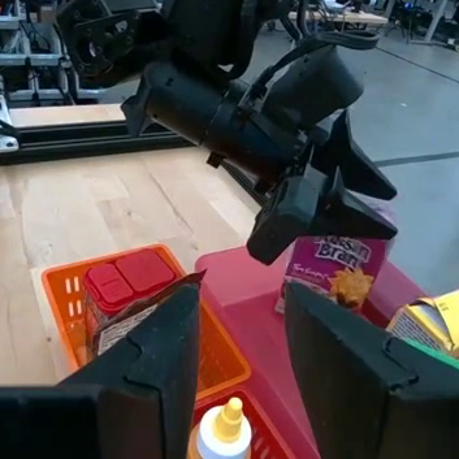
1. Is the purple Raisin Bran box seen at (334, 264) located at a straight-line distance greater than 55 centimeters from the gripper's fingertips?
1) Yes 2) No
2
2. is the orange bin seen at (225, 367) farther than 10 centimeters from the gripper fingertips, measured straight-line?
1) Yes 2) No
1
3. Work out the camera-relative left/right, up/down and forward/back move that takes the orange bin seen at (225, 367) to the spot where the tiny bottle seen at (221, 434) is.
0.8 centimeters to the left / 0.0 centimeters down / 10.2 centimeters back
